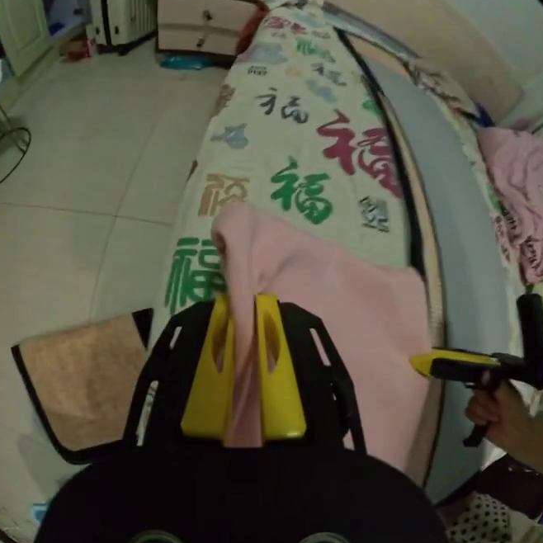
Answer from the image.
Estimate how far from the lens the spot at pixel 115,212 is. [centimetres] Just the number.
86.0
What is the direct line distance between the spot at pixel 91,430 and the spot at pixel 115,212, in centimetres? Just the number.
90.9
how far away is the spot at pixel 233,133 from the camera in this shot
[centimetres] Just the number.
44.2
